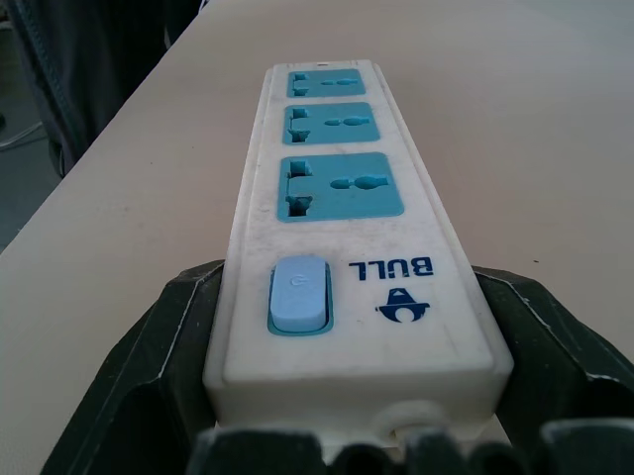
(1) Which of the power strip near (342, 198) and the surface at (490, 352) is the camera farther from?
Solution: the power strip near (342, 198)
(2) Which of the surface at (245, 350) and the surface at (270, 74) is the camera farther from?
Solution: the surface at (270, 74)
(3) Which of the surface at (239, 356) and the surface at (262, 198) is the camera farther from?
Solution: the surface at (262, 198)
(4) How far would I have to move to get from the surface at (239, 356) to the power strip near (342, 198) in a straight line?
Solution: approx. 52 mm
(5) In the actual world, the surface at (270, 74) is how far from the surface at (490, 352)?
Solution: approx. 160 mm
